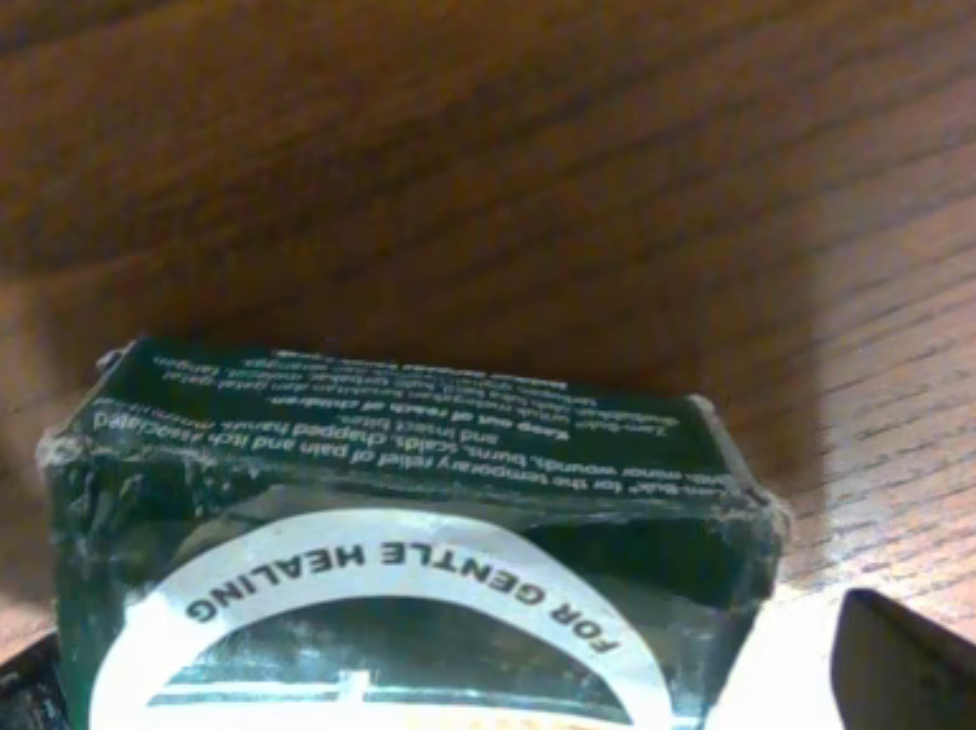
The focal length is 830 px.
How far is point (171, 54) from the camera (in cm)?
7.7
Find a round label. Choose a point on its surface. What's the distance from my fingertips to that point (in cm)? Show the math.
Where the fingertips would meet: pixel (437, 686), depth ≈ 9.5 cm
Round label: pixel (353, 553), depth ≈ 6.8 cm
Ahead = object depth - fingertip depth = 6.8 - 9.5 = -2.7 cm
Right of the fingertips ≈ -0.7 cm
Down from the fingertips ≈ -2.1 cm
Distance = √(ahead² + right² + down²) = √((-2.7)² + (-0.7)² + (-2.1)²) = 3.5 cm
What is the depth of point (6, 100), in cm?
7.8
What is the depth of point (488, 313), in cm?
8.8
